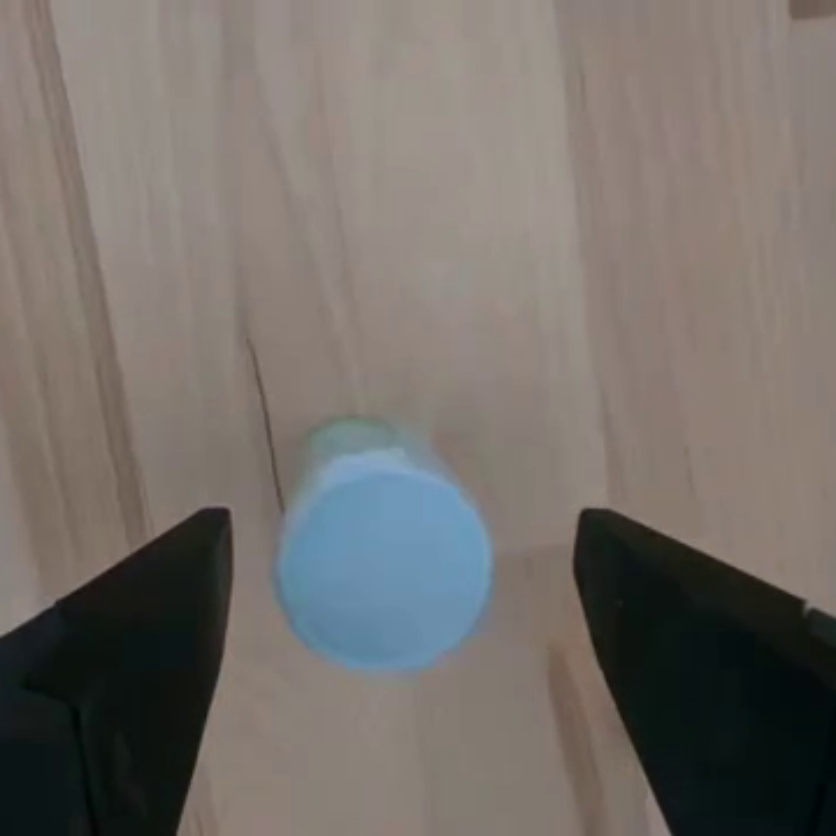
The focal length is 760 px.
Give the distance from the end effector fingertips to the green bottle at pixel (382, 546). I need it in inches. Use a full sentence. The Euclidean distance from the gripper fingertips to the green bottle at pixel (382, 546) is 0.7 inches.
